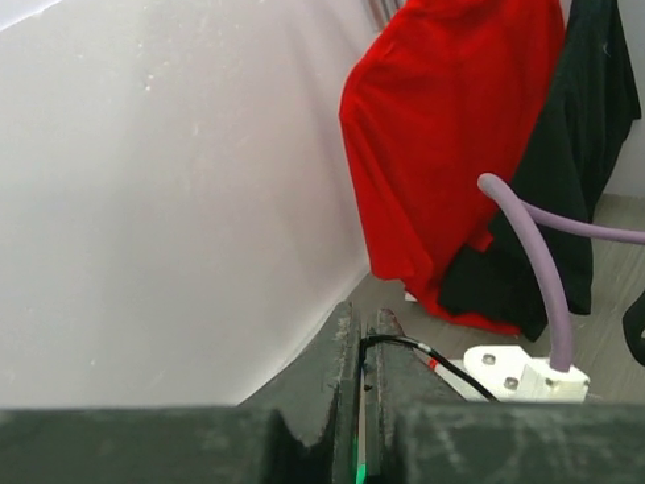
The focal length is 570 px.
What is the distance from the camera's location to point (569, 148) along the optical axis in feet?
1.64

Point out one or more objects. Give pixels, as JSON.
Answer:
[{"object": "black cable", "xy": [441, 358]}]

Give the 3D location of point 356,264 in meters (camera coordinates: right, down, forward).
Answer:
(0.065, 0.041, 1.039)

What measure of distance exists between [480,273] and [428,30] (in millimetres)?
344

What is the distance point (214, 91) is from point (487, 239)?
458mm

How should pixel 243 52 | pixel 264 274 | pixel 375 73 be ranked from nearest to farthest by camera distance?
pixel 375 73, pixel 243 52, pixel 264 274

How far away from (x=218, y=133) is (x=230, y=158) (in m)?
0.04

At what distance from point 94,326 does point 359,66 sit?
44.4 cm

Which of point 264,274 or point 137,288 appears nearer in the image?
point 137,288

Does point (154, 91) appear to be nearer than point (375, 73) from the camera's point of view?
No

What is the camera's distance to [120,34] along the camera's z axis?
68.6cm

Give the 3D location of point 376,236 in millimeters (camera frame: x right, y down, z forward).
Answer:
(70, -6, 717)

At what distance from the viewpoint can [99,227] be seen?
27.71 inches

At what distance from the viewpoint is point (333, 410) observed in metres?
0.08

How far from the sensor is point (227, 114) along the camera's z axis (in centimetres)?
80.2

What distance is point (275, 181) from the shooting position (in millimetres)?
878

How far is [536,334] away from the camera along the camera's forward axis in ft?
2.46

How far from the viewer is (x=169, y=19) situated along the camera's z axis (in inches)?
28.50
